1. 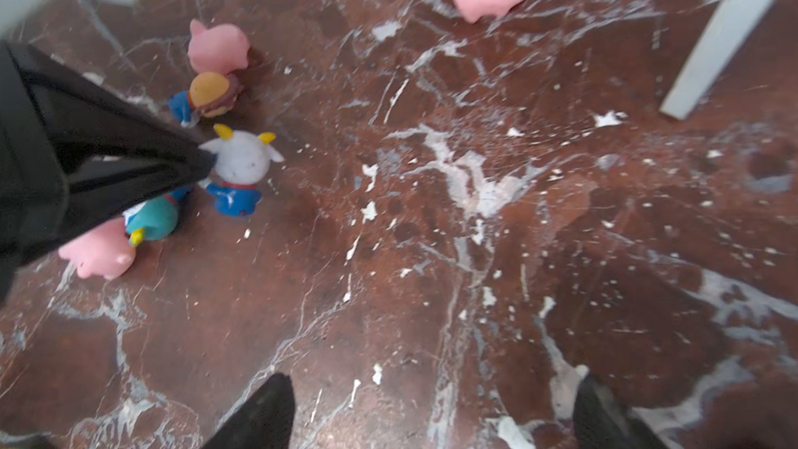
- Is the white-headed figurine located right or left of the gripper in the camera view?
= left
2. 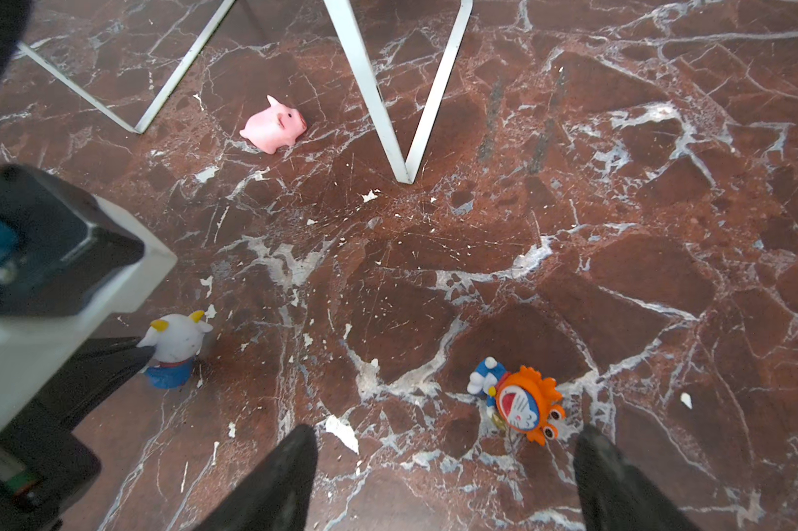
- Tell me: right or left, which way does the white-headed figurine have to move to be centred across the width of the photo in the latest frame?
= right
